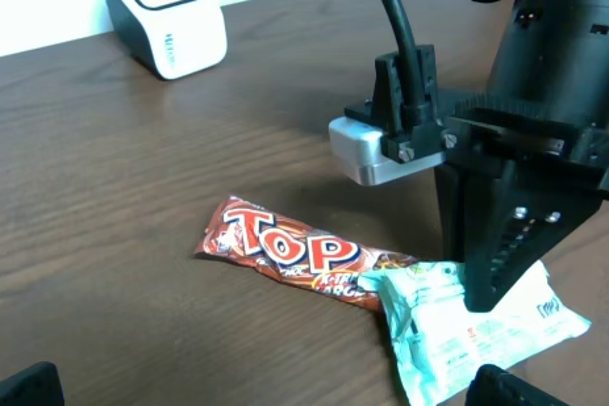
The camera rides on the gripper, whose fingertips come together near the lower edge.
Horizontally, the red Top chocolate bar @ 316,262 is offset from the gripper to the right.
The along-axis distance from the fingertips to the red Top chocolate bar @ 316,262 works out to 15.9 centimeters.
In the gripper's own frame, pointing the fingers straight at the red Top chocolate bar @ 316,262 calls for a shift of 3.4 centimeters to the right and 5.7 centimeters down.
